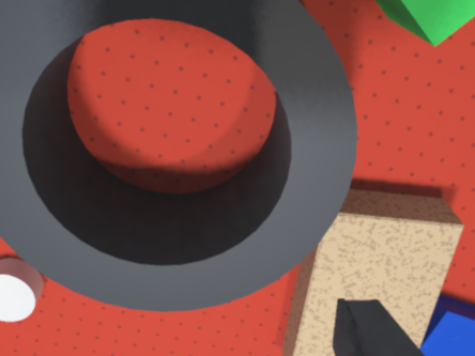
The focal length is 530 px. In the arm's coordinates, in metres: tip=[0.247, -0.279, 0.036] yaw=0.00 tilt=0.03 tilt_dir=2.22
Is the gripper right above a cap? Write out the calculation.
Cap: pixel (9, 290)
Where the gripper would land: (192, 93)
Gap right in the image ≈ -0.076 m
Gap up in the image ≈ -0.079 m
Image right, in the arm's axes = (cos(yaw), sin(yaw)) = (cos(0.00), sin(0.00)) = (1.000, 0.000)
Image up, in the arm's axes = (-sin(yaw), cos(yaw)) = (0.000, 1.000)
Move = gap right × image right + gap up × image up = -0.076 × (1.000, 0.000) + (-0.079) × (0.000, 1.000) = (-0.076, -0.079) m
New position = tip + move = (0.247, -0.279) + (-0.076, -0.079) = (0.171, -0.358) m
Length of the move = √((-0.076)² + (-0.079)²) = 0.110 m
Lined up (within 0.02 m)? 0.110 ≥ 0.02, so no
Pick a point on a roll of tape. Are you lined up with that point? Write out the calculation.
Roll of tape: pixel (111, 214)
Where the gripper would land: (192, 93)
Gap right in the image ≈ -0.027 m
Gap up in the image ≈ -0.035 m
Image right, in the arm's axes = (cos(yaw), sin(yaw)) = (cos(0.00), sin(0.00)) = (1.000, 0.000)
Image up, in the arm's axes = (-sin(yaw), cos(yaw)) = (0.000, 1.000)
Move = gap right × image right + gap up × image up = -0.027 × (1.000, 0.000) + (-0.035) × (0.000, 1.000) = (-0.027, -0.035) m
New position = tip + move = (0.247, -0.279) + (-0.027, -0.035) = (0.220, -0.314) m
Length of the move = √((-0.027)² + (-0.035)²) = 0.044 m
Lined up (within 0.02 m)? 0.044 ≥ 0.02, so no
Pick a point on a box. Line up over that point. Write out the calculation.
Box: pixel (369, 264)
Where the gripper would land: (192, 93)
Gap right in the image ≈ 0.066 m
Gap up in the image ≈ -0.060 m
Image right, in the arm's axes = (cos(yaw), sin(yaw)) = (cos(0.00), sin(0.00)) = (1.000, 0.000)
Image up, in the arm's axes = (-sin(yaw), cos(yaw)) = (0.000, 1.000)
Move = gap right × image right + gap up × image up = 0.066 × (1.000, 0.000) + (-0.060) × (0.000, 1.000) = (0.066, -0.060) m
New position = tip + move = (0.247, -0.279) + (0.066, -0.060) = (0.313, -0.339) m
Length of the move = √(0.066² + (-0.060)²) = 0.089 m
Already lined up (within 0.02 m)? 0.089 ≥ 0.02, so no
